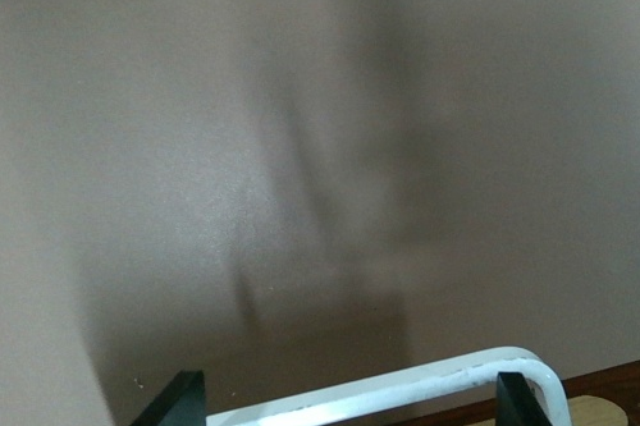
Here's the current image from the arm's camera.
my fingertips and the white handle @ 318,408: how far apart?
1.3 centimetres.
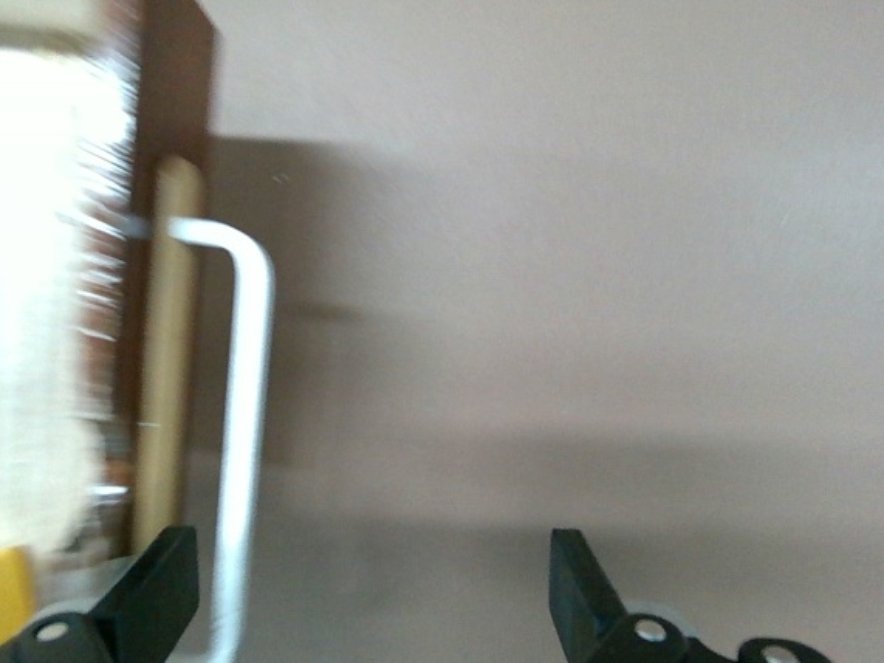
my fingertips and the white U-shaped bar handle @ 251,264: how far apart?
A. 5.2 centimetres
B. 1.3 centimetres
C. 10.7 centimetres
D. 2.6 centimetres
C. 10.7 centimetres
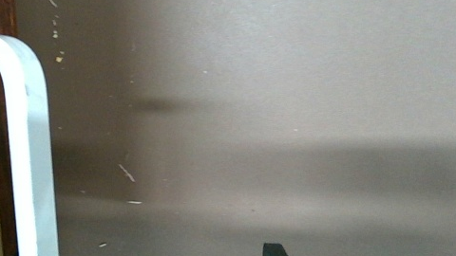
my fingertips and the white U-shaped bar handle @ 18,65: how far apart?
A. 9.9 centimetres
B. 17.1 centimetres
A. 9.9 centimetres
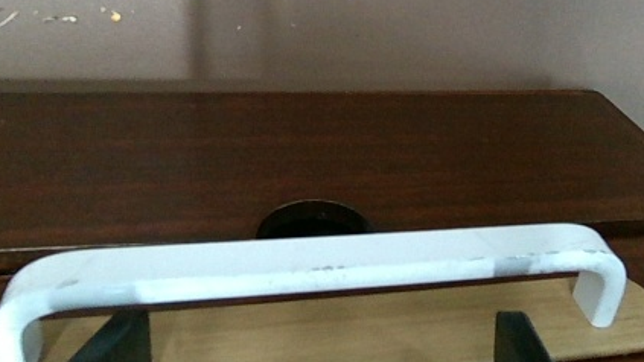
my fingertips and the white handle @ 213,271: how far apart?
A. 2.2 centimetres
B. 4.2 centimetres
B. 4.2 centimetres
